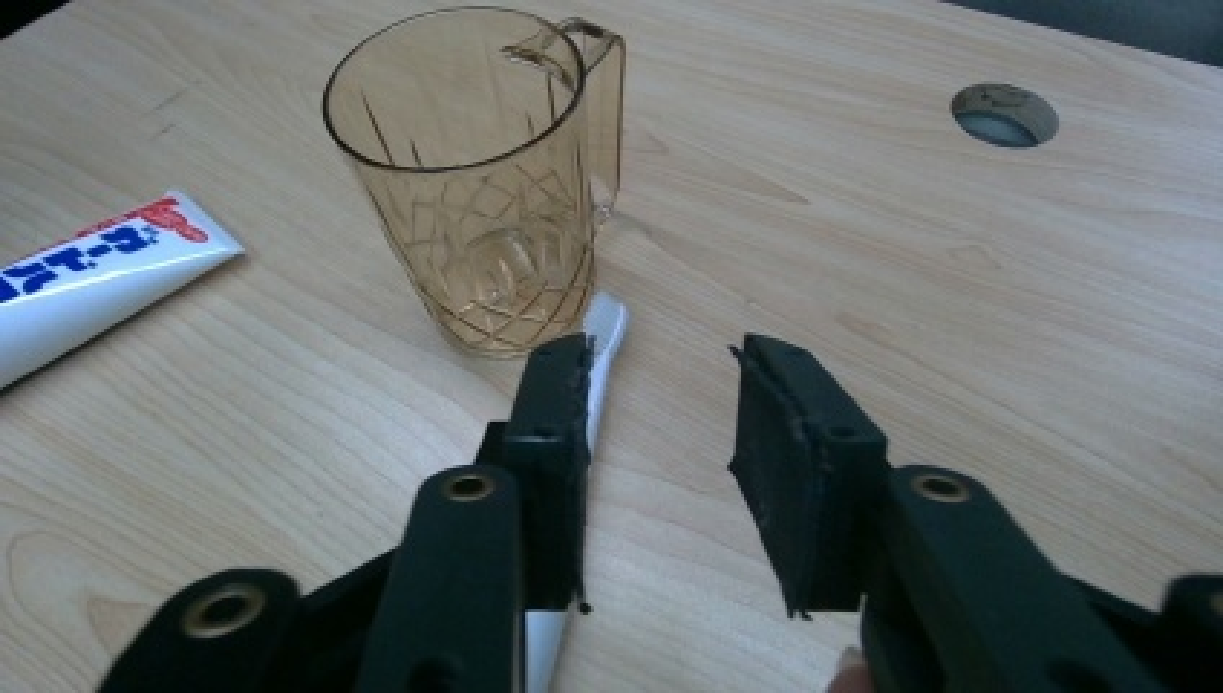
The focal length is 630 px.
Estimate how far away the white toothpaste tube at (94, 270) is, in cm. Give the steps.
True size: about 4.0 cm
Edges: (77, 238), (122, 319)
Apparent size = sqrt((122 - 77)^2 + (319 - 238)^2) = 93 px
Distance from the camera = focal length * true size / apparent size = 630 * 4.0 / 93 = 27.1 cm
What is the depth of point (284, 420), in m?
0.240
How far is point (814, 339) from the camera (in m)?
0.247
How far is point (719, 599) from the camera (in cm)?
19.8
